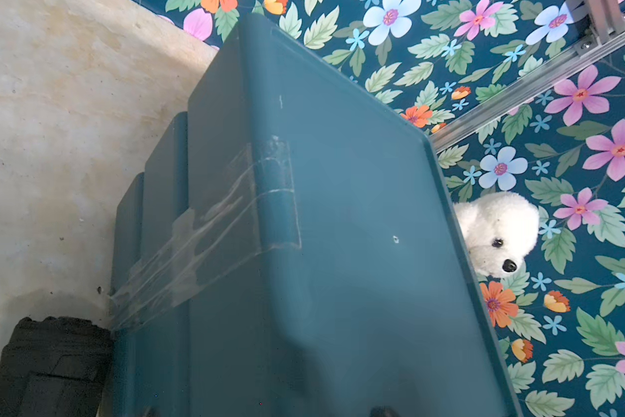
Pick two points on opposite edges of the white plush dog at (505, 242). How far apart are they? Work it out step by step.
Real size ~ 11.8 cm
Edges: (490, 194), (515, 271)
Size in pixels = sqrt((515 - 490)**2 + (271 - 194)**2) = 81 px
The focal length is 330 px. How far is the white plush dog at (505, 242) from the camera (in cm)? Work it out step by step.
Distance = focal length * real size / size in pixels = 330 * 11.8 / 81 = 48.1 cm
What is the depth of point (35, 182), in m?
0.29
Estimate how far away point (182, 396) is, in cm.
14.4
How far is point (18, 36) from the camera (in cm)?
32.5
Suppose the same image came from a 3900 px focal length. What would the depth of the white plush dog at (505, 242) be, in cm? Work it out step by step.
Distance = focal length * real size / size in pixels = 3900 * 11.8 / 81 = 568.1 cm
